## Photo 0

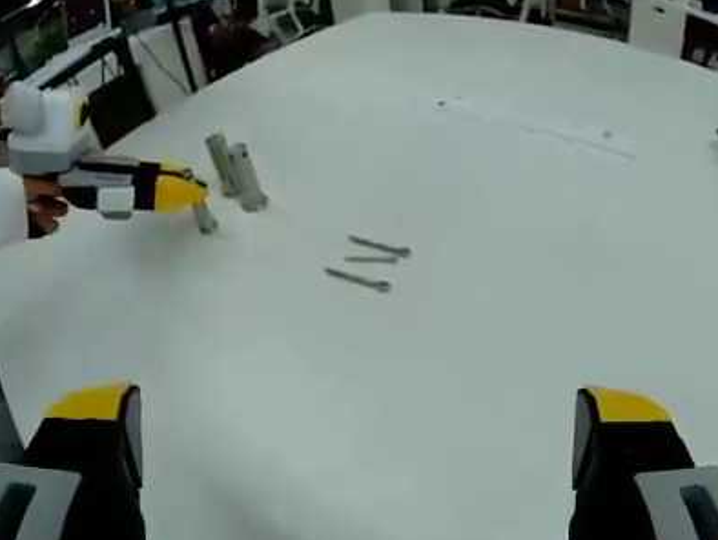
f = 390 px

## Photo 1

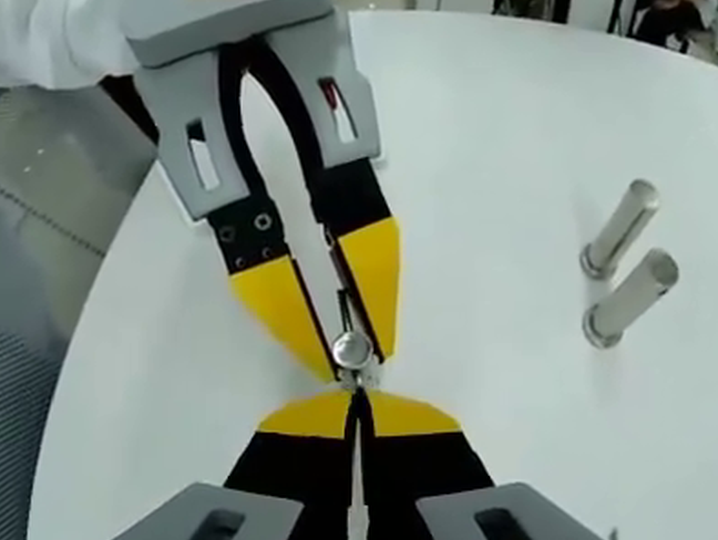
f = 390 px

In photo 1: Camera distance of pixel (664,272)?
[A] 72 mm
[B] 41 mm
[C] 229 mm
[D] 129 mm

[D] 129 mm

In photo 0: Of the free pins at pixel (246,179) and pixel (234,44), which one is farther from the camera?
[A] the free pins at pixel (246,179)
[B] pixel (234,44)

[B] pixel (234,44)

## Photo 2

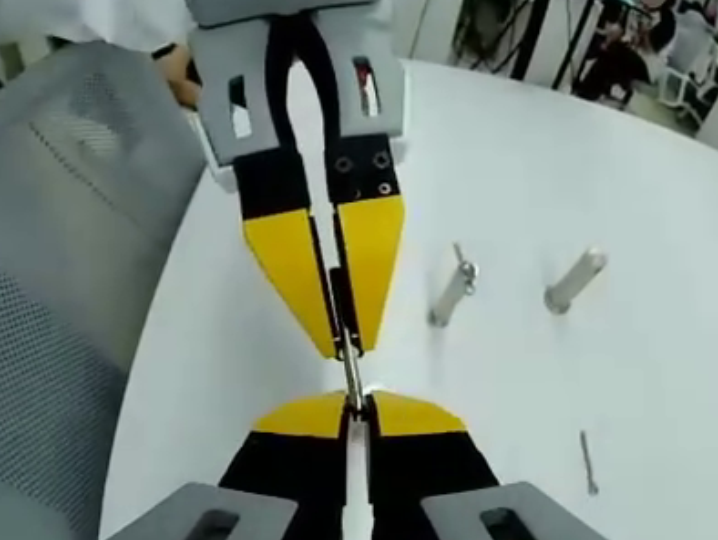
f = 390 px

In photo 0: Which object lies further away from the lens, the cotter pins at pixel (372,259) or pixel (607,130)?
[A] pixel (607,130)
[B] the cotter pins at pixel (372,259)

[A] pixel (607,130)

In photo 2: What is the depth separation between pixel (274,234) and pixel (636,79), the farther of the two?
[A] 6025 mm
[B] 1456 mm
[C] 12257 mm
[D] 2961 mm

[B] 1456 mm

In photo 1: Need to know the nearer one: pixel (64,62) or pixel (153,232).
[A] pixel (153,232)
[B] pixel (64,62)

[B] pixel (64,62)

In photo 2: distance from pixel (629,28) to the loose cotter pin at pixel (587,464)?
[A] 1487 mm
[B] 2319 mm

[B] 2319 mm

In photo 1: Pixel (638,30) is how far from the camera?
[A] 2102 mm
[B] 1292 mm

[B] 1292 mm

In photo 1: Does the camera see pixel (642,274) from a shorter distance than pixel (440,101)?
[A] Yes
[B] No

[A] Yes

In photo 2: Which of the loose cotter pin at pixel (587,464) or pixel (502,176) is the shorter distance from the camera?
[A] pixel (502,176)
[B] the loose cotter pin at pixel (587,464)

[B] the loose cotter pin at pixel (587,464)

